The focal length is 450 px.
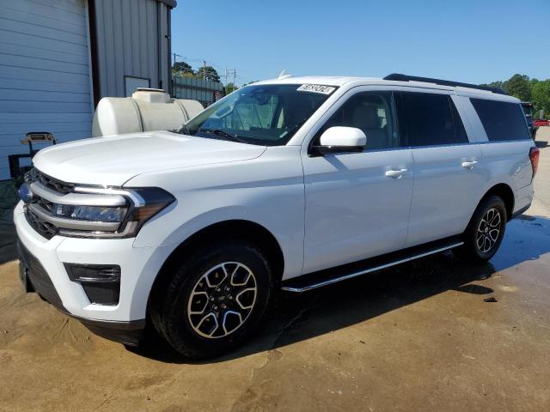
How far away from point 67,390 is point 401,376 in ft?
6.76

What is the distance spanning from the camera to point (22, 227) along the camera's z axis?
287 centimetres

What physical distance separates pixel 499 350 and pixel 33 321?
11.5 feet

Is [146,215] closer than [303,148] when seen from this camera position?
Yes

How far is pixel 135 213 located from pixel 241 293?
94 cm

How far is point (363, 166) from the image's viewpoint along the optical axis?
11.3 ft

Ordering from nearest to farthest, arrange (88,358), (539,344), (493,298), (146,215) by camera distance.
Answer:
(146,215) → (88,358) → (539,344) → (493,298)

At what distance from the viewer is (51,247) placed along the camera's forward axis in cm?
247

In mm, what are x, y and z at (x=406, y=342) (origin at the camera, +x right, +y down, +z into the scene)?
(995, 1027, 3371)

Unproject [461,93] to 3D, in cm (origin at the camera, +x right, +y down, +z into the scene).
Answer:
(193, -117, 464)

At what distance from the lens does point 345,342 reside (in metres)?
3.29

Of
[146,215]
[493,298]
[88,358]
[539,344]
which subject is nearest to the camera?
[146,215]

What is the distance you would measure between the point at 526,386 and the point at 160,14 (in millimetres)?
10947

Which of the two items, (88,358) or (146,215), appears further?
(88,358)

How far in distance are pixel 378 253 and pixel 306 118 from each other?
1343mm

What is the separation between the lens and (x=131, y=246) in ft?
7.97

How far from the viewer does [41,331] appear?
321cm

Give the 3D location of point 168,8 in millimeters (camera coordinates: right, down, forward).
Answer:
(-2690, -5021, 11328)

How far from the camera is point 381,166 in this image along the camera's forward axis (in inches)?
141

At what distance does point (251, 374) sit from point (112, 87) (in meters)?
8.74

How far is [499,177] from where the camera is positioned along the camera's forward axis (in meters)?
4.82

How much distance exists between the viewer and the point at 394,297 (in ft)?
13.8
